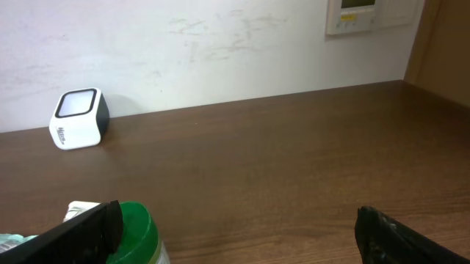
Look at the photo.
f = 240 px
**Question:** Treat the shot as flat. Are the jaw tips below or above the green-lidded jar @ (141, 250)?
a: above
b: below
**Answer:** a

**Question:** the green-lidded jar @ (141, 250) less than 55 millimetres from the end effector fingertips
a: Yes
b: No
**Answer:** b

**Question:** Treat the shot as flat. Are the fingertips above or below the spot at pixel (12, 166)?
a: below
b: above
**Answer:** a

